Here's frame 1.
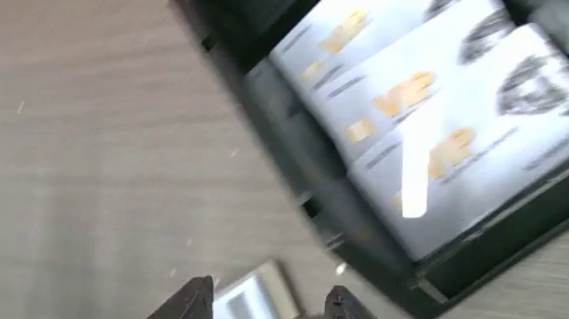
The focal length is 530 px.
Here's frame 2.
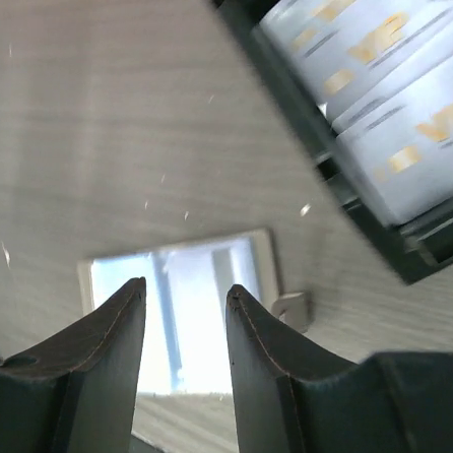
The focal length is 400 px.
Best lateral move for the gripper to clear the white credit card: left.
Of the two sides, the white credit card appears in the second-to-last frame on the right.
